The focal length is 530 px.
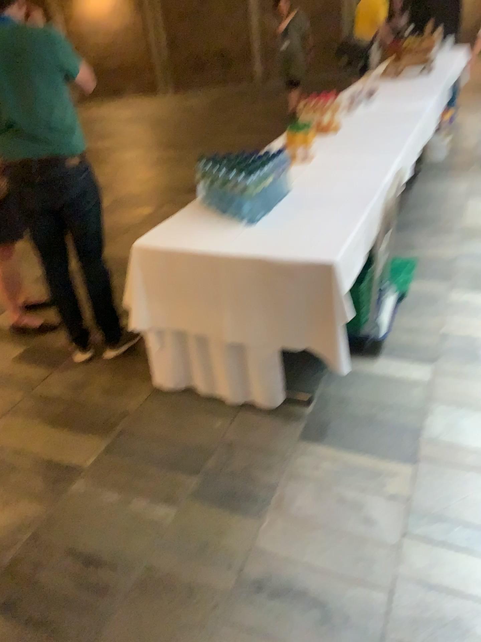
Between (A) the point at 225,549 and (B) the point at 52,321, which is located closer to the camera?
(A) the point at 225,549

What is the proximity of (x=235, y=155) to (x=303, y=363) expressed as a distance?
956mm

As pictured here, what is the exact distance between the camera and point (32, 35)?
2.02 meters

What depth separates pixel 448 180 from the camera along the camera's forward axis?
416 cm

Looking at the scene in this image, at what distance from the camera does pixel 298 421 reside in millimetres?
2143

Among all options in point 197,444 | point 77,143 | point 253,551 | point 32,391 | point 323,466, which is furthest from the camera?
point 32,391

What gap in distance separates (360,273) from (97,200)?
1325 mm

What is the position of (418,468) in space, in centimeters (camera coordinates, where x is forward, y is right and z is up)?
(187, 63, -54)

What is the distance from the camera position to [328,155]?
2.58 metres

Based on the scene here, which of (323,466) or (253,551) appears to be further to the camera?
(323,466)

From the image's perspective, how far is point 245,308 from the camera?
2.16 m

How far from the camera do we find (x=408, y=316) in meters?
2.63

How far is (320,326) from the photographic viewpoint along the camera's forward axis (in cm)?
210

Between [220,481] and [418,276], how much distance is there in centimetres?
164

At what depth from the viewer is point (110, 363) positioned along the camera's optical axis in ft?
8.68

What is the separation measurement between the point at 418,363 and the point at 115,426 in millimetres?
1332

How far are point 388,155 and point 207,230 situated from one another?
96 centimetres

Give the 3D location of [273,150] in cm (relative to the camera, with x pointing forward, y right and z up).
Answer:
(224, 14, 69)

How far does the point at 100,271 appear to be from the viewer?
2.66m

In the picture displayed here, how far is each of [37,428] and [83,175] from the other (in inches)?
44.9

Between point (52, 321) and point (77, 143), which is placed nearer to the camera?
point (77, 143)

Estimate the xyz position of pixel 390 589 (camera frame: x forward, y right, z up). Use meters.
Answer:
(1.52, 0.43, -0.79)

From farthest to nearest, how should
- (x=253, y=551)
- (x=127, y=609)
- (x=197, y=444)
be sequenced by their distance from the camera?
(x=197, y=444), (x=253, y=551), (x=127, y=609)
